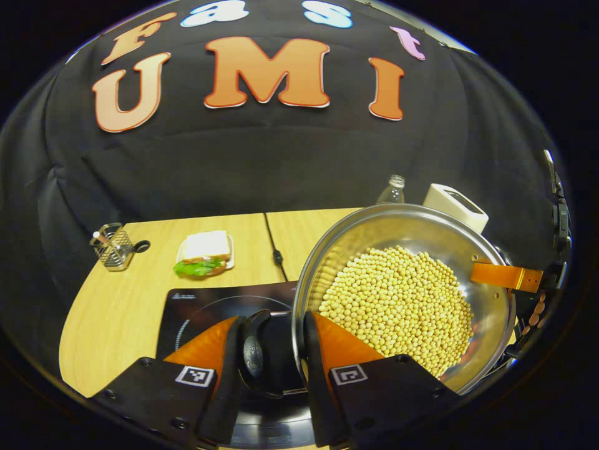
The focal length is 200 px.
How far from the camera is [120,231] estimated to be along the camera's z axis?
1.134ft

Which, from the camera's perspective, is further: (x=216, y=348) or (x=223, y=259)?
(x=223, y=259)

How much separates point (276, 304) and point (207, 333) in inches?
8.77

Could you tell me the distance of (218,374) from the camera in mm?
59

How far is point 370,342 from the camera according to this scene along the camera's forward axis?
15.7cm

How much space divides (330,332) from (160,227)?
25.46 inches

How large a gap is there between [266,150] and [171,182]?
33.7 cm

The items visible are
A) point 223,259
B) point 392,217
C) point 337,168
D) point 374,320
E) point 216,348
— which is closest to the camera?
point 216,348

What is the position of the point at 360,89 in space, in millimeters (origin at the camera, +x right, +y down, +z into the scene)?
(211, -471, 459)

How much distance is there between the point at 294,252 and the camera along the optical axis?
0.507 meters

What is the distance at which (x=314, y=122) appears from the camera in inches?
20.78

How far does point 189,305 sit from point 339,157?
0.636 m

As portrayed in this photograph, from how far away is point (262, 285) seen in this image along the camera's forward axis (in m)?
0.337

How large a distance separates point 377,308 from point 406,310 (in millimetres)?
43

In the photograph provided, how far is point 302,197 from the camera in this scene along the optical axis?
71.2cm

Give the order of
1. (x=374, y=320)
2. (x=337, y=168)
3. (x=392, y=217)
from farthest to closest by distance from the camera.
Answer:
(x=337, y=168) > (x=392, y=217) > (x=374, y=320)

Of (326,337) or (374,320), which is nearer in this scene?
(326,337)

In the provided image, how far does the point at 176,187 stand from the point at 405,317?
0.711 m

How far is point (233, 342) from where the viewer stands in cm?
9.1

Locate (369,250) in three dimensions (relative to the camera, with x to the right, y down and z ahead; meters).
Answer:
(0.091, 0.037, 0.243)

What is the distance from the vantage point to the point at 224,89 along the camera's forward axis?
15.32 inches

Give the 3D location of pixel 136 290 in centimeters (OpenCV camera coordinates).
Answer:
(-35.1, 16.7, 30.5)
